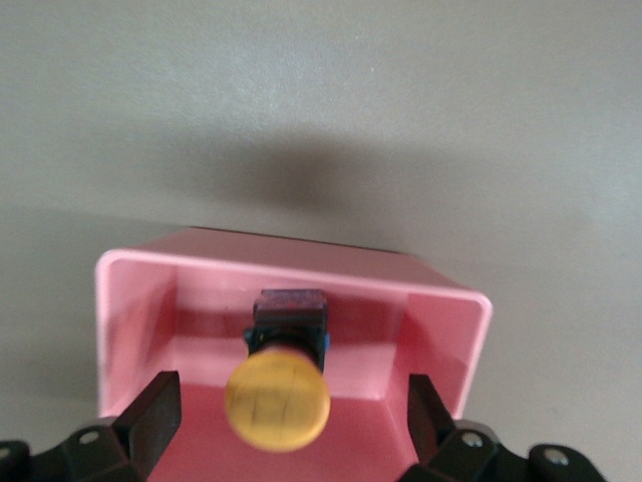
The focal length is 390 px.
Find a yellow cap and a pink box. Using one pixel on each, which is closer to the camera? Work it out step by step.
Yellow cap: at (277, 394), depth ≈ 13.7 cm
Pink box: at (177, 295), depth ≈ 21.3 cm
Comparison: 13.7 < 21.3
Closer: yellow cap
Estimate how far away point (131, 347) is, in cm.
16.0
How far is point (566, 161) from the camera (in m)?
0.213
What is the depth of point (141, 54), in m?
0.184
